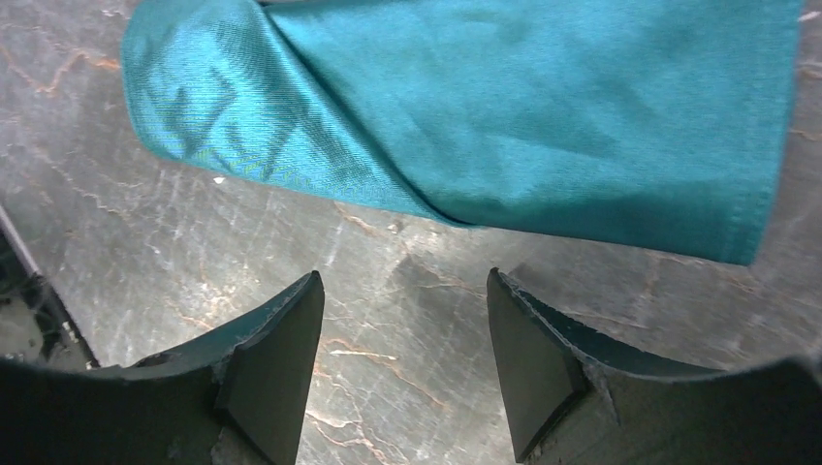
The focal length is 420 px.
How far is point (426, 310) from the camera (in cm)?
17.3
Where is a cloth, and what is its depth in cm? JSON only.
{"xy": [549, 116], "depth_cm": 13.7}
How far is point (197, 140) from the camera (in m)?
0.185
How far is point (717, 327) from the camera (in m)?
0.132
